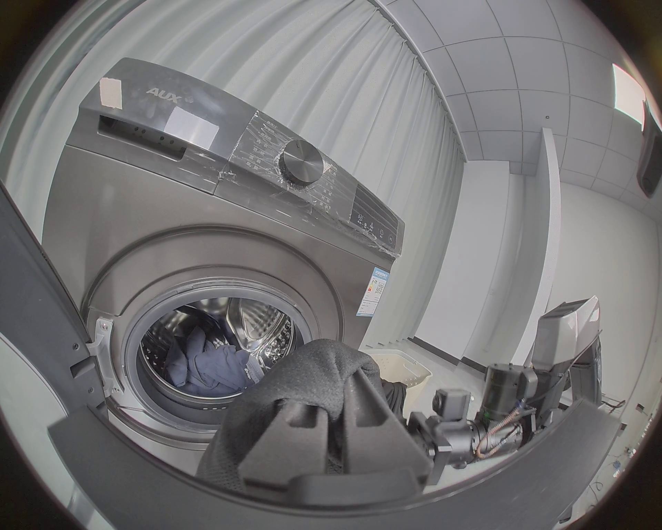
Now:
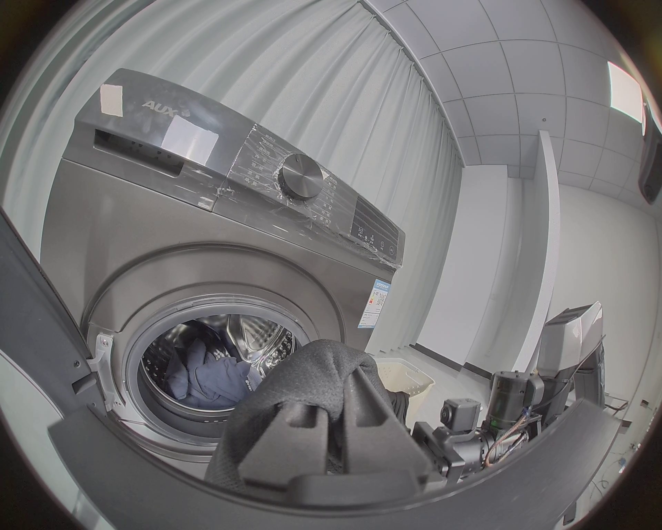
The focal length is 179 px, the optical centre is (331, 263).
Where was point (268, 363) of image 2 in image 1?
[267, 352]
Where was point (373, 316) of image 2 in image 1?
[372, 304]
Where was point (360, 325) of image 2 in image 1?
[358, 313]
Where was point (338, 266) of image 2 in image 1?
[338, 253]
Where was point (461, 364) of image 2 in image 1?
[459, 359]
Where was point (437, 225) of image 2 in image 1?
[437, 219]
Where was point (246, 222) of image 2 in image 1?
[247, 206]
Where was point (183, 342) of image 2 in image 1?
[183, 331]
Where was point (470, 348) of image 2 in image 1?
[467, 343]
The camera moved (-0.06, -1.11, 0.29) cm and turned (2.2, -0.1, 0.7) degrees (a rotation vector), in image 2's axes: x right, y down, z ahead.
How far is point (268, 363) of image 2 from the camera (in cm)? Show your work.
In image 1: (267, 352)
Lens distortion: too large to triangulate
Depth by eye ≈ 54.9 cm
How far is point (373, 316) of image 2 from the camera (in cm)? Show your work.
In image 1: (372, 304)
Lens distortion: small
Without the rotation = (372, 304) rotated by (-2.2, 0.1, -0.7) degrees = (373, 311)
Parallax in y = 311 - 316 = -5 px, too small to triangulate
Depth by eye ≈ 39.0 cm
